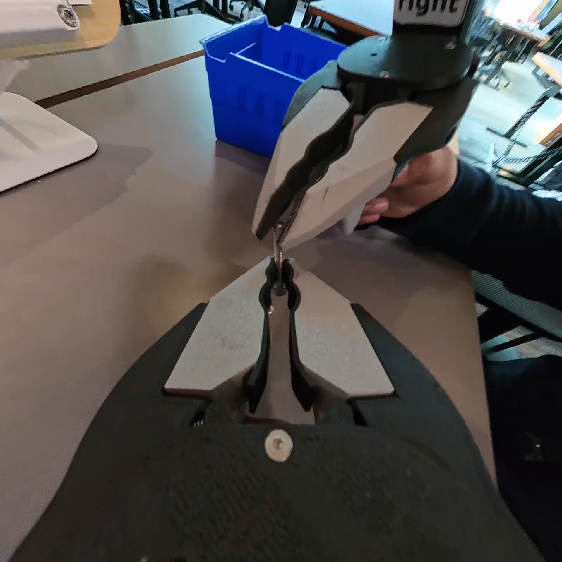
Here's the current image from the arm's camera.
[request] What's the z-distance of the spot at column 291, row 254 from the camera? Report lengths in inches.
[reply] 10.1 in
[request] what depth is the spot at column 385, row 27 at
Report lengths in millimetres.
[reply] 1378 mm
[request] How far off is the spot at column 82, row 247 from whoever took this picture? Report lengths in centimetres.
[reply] 20.8 cm
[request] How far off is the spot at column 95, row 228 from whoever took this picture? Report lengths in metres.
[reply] 0.222 m
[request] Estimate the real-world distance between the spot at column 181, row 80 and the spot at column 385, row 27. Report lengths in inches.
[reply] 66.0 in
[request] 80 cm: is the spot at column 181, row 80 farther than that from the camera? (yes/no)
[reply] No
